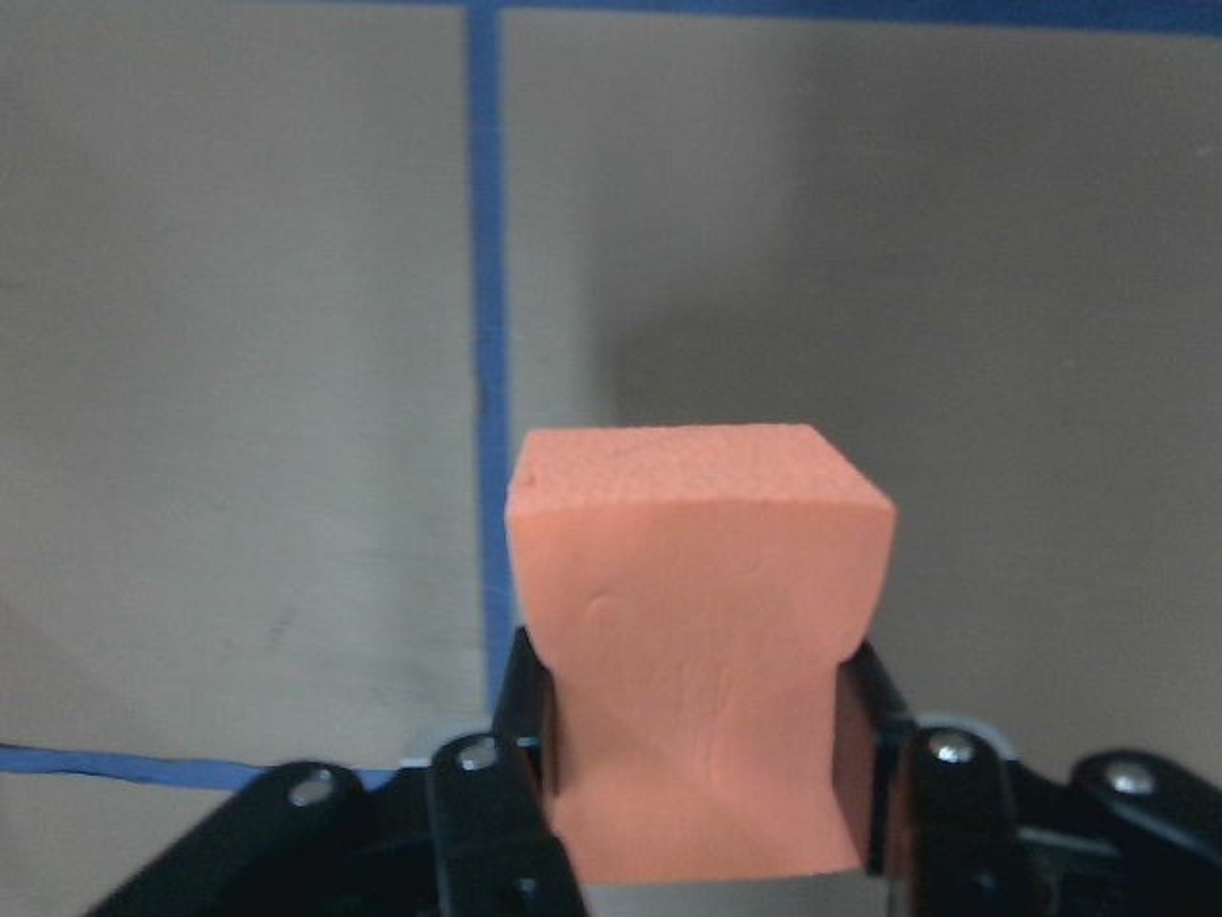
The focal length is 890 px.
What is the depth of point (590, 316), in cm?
26.6
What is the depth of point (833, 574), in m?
0.14
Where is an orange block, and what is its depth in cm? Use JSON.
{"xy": [697, 564], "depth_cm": 13.7}
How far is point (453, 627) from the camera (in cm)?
28.7
